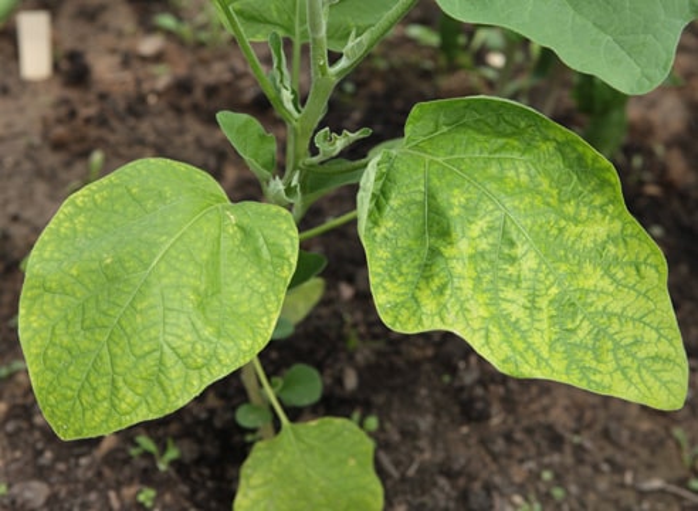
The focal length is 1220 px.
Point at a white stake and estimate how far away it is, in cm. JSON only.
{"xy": [34, 44], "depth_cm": 87.5}
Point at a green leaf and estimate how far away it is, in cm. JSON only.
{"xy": [521, 251], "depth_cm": 51.5}
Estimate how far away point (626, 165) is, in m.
0.893
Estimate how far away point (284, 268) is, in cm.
50.9
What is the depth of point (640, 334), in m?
0.509
